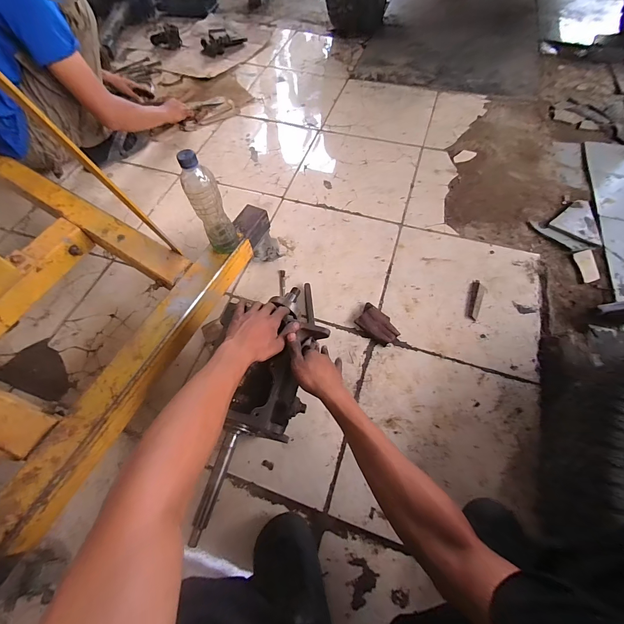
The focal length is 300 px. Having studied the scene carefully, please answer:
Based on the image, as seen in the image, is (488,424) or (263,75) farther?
(263,75)

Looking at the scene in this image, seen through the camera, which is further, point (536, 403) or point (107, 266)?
point (107, 266)

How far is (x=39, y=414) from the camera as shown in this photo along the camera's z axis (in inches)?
21.75

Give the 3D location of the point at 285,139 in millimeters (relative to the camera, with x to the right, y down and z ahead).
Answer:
(-100, -657, 1153)

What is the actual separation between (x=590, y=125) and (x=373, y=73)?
0.876 meters

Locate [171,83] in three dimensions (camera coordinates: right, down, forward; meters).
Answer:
(-0.619, -1.007, 1.331)

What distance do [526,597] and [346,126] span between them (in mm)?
1326

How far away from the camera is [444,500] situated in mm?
363

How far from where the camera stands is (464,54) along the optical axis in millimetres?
1332

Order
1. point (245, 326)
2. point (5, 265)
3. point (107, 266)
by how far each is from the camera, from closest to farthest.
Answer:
point (245, 326) → point (5, 265) → point (107, 266)

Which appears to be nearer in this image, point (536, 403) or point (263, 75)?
point (536, 403)

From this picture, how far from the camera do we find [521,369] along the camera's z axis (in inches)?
28.04

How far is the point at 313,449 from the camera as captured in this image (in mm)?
656

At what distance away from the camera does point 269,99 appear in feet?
4.225

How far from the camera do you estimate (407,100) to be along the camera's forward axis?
4.018 ft

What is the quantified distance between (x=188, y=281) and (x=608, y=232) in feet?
3.782

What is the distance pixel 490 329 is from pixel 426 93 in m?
1.040

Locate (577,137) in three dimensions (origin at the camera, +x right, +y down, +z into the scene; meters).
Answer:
(0.979, -0.645, 1.113)

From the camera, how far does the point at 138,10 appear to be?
1626 millimetres

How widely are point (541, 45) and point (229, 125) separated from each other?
1550 millimetres

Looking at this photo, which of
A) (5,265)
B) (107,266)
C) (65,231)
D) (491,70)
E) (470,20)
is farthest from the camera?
(470,20)

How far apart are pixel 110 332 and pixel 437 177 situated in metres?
1.101

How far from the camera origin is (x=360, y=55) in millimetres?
1425
